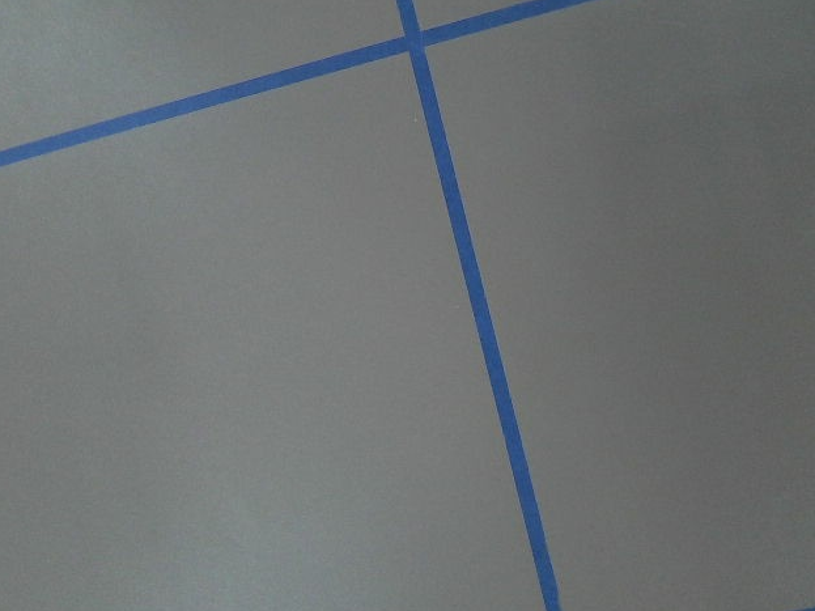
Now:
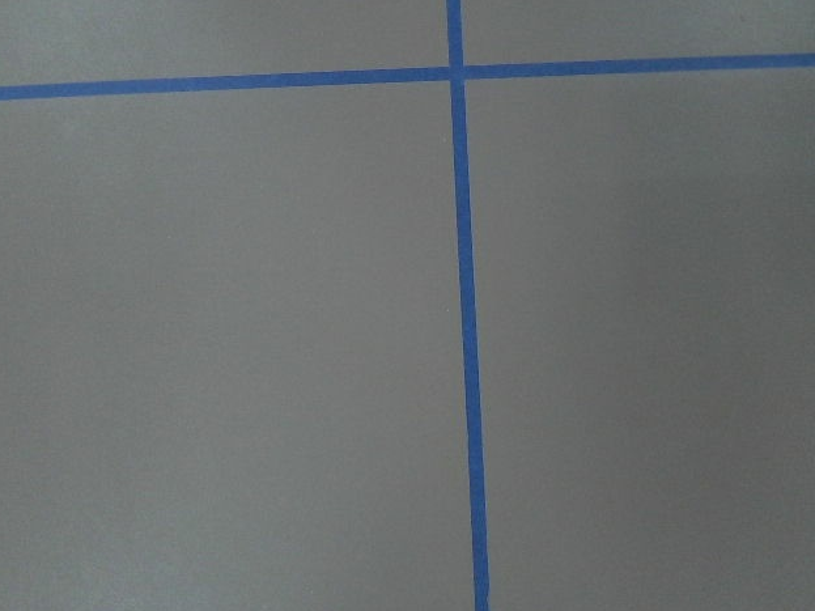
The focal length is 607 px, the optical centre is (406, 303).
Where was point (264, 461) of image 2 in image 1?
[297, 500]
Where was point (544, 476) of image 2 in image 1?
[596, 464]
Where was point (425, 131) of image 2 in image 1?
[393, 115]
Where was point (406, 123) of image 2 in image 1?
[370, 111]
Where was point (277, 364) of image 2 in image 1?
[289, 398]
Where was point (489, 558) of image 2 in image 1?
[552, 559]
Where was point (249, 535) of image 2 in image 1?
[297, 578]
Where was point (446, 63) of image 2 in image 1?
[401, 33]
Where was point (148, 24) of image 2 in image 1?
[77, 65]
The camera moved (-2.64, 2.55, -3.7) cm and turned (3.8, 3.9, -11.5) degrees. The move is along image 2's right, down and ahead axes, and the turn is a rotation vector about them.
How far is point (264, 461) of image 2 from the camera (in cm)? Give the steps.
In image 1: (297, 500)
Lens distortion: small
With the camera's turn undone = (297, 500) rotated by (-3.8, -3.9, 11.5) degrees = (208, 518)
Disparity in y = 518 - 461 = 57 px
Pixels from centre = 518 - 303 = 215 px
Depth = (focal length * move down - pixels from centre * move ahead) / disparity = (607 * 2.55 - 215 * (-3.7)) / 57 = (1547.85 - (-795.5)) / 57 = 2343.35 / 57 = 41.1 cm
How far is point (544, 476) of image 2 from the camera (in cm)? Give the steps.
In image 1: (596, 464)
Lens distortion: small
With the camera's turn undone = (596, 464) rotated by (-3.8, -3.9, 11.5) degrees = (516, 536)
Disparity in y = 536 - 476 = 60 px
Pixels from centre = 536 - 303 = 233 px
Depth = (focal length * move down - pixels from centre * move ahead) / disparity = (607 * 2.55 - 233 * (-3.7)) / 60 = (1547.85 - (-862.1)) / 60 = 2409.95 / 60 = 40.2 cm
